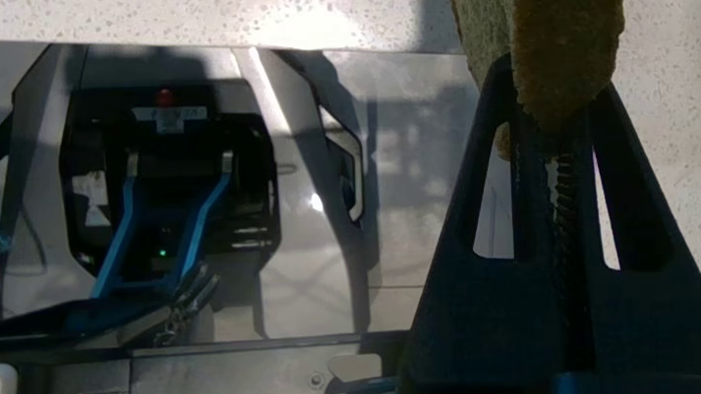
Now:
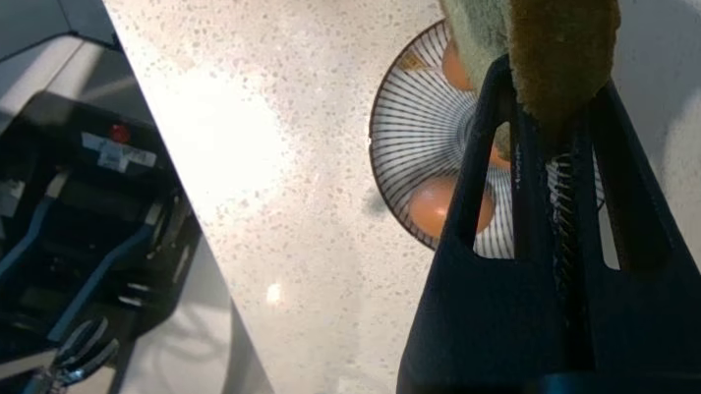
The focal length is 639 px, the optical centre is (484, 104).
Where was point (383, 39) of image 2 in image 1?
out of view
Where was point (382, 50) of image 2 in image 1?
out of view
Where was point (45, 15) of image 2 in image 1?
hidden
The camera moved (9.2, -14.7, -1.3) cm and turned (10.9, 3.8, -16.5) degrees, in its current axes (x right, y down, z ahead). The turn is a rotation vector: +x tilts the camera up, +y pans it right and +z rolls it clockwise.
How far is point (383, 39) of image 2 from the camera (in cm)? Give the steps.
In image 1: out of view, so can't triangulate
Depth by eye: about 44.1 cm
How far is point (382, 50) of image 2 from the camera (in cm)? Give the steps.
In image 1: out of view, so can't triangulate
Depth by eye: about 44.1 cm
